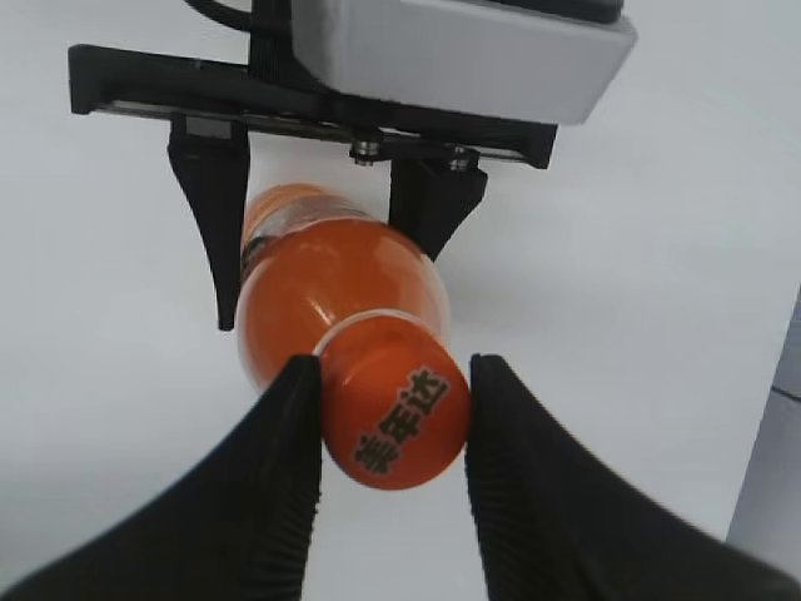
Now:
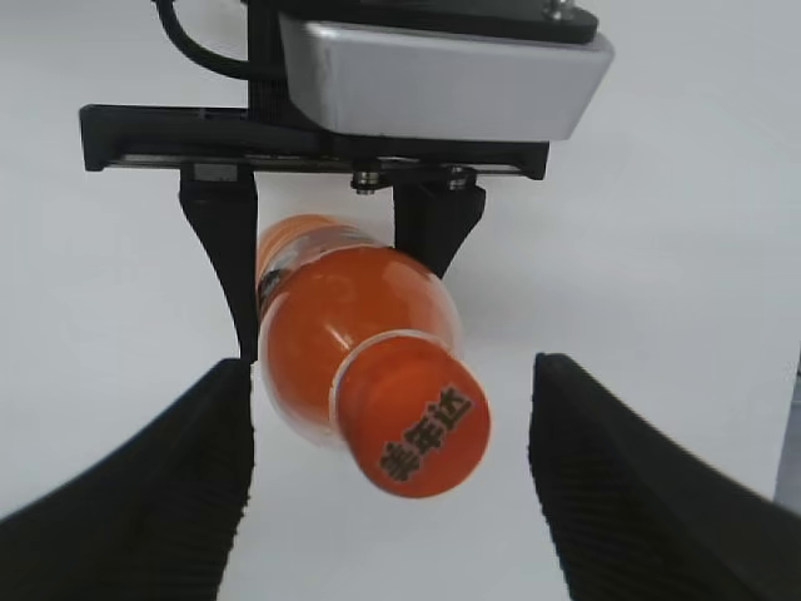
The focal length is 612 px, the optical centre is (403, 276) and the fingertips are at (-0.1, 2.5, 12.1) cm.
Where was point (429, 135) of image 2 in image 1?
[435, 105]
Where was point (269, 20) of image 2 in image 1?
out of view
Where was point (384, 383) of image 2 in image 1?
[363, 364]
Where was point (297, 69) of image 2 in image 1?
[303, 19]
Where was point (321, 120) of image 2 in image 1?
[323, 75]
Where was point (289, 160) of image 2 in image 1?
[287, 123]
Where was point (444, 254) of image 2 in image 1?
[439, 235]
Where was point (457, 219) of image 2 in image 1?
[456, 200]
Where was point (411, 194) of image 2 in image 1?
[410, 170]
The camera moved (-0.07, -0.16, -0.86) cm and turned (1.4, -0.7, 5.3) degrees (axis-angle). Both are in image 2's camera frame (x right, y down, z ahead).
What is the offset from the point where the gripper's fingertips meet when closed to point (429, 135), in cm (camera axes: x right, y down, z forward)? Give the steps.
Match in image 1: (435, 105)
Lens distortion: small
Without the rotation = (435, 105) rotated by (-1.4, 0.7, -5.3) degrees = (427, 118)
Parallax in y = 118 - 135 = -17 px
Pixels from centre = 118 - 276 = -158 px
Depth = (focal length * move down - pixels from centre * move ahead) / parallax = (612 * (-0.16) - (-158) * (-0.86)) / (-17) = (-97.92 - 135.88) / (-17) = -233.8 / (-17) = 13.8 cm
Right of the camera = (x - centre x) * depth / focal length = (429 - 403) * 13.8 / 612 = 0.6 cm
Down from the camera = (y - centre y) * depth / focal length = (135 - 276) * 13.8 / 612 = -3.2 cm
From the fingertips = (right, down, depth) - fingertips = (0.6, -3.2, 13.8) - (-0.1, 2.5, 12.1) = (0.7, -5.7, 1.7) cm
Between the fingers? no
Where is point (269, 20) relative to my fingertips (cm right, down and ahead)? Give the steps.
Match in image 1: out of view, so can't triangulate
Depth ≈ 17.9 cm
Right of the camera = (x - centre x) * depth / focal length = (269 - 403) * 17.9 / 612 = -3.9 cm
Down from the camera = (y - centre y) * depth / focal length = (20 - 276) * 17.9 / 612 = -7.5 cm
From the fingertips = (right, down, depth) - fingertips = (-3.9, -7.5, 17.9) - (-0.1, 2.5, 12.1) = (-3.8, -10.0, 5.8) cm
Between the fingers? no
